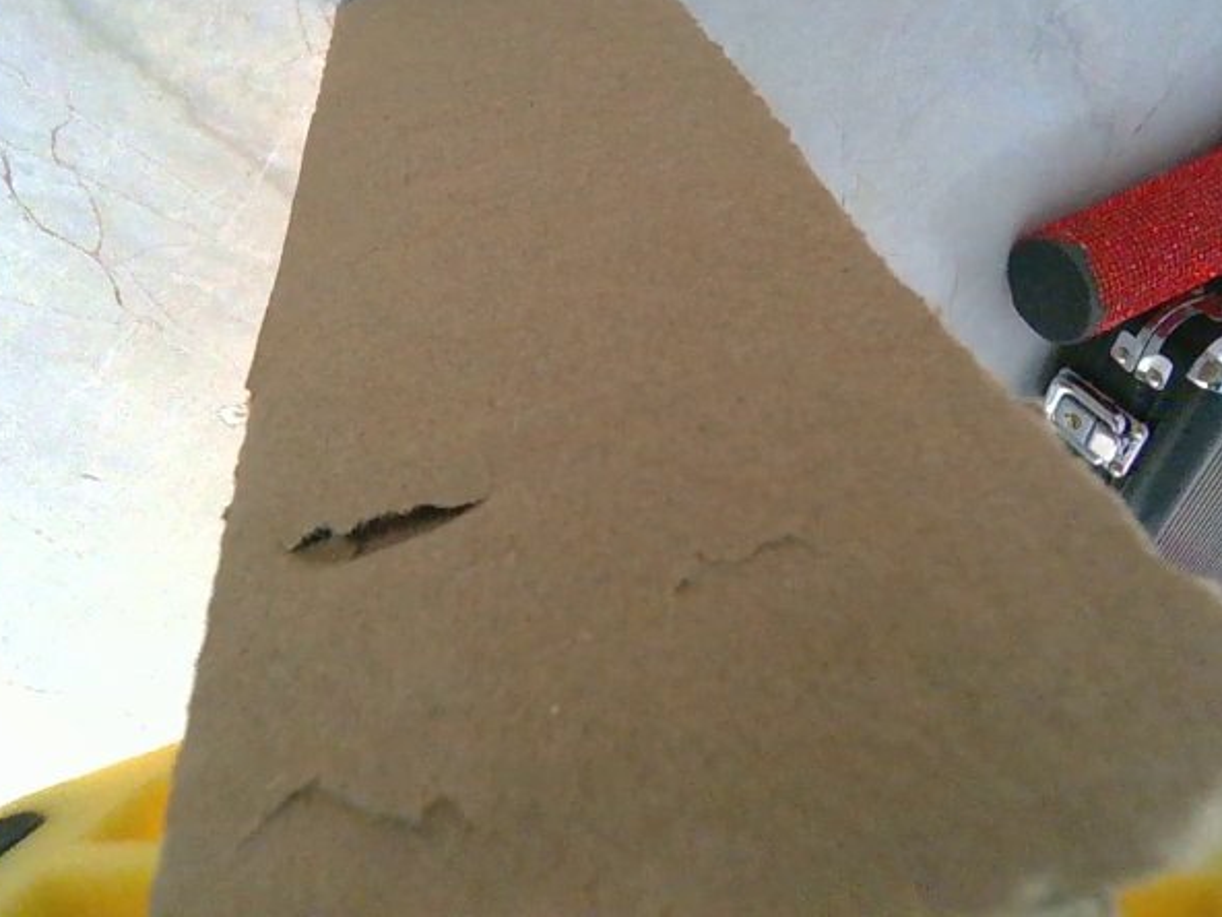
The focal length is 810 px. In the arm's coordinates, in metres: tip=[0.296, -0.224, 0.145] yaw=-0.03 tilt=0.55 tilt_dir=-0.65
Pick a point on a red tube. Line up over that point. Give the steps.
Red tube: pixel (1177, 234)
Where the gripper would land: (358, 228)
Offset right in the image ≈ 0.234 m
Offset up in the image ≈ -0.041 m
Image right, in the arm's axes = (cos(yaw), sin(yaw)) = (cos(-0.03), sin(-0.03)) = (1.000, -0.030)
Image up, in the arm's axes = (-sin(yaw), cos(yaw)) = (0.030, 1.000)
Move = offset right · image right + offset up · image up = 0.234 · (1.000, -0.030) + (-0.041) · (0.030, 1.000) = (0.233, -0.048) m
New position = tip + move = (0.296, -0.224) + (0.233, -0.048) = (0.529, -0.272) m
Length of the move = √(0.233² + (-0.048)²) = 0.238 m
Lined up to begin with (within 0.02 m)? 0.238 ≥ 0.02, so no
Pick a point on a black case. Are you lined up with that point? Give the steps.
Black case: pixel (1218, 507)
Where the gripper would land: (358, 228)
Offset right in the image ≈ 0.288 m
Offset up in the image ≈ -0.157 m
Image right, in the arm's axes = (cos(yaw), sin(yaw)) = (cos(-0.03), sin(-0.03)) = (1.000, -0.030)
Image up, in the arm's axes = (-sin(yaw), cos(yaw)) = (0.030, 1.000)
Move = offset right · image right + offset up · image up = 0.288 · (1.000, -0.030) + (-0.157) · (0.030, 1.000) = (0.283, -0.166) m
New position = tip + move = (0.296, -0.224) + (0.283, -0.166) = (0.579, -0.390) m
Length of the move = √(0.283² + (-0.166)²) = 0.328 m
Lined up (within 0.02 m)? 0.328 ≥ 0.02, so no
